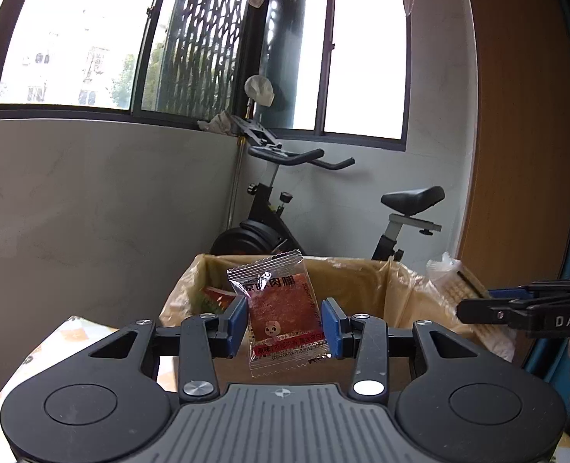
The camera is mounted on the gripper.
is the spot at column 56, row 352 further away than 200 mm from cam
Yes
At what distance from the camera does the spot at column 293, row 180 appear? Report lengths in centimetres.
Around 163.1 cm
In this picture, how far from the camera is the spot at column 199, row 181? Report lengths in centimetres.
Around 140.7 cm
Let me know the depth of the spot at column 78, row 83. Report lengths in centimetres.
Around 94.2 cm
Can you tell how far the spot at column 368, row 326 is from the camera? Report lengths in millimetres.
Around 97 mm
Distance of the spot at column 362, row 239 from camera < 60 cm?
No
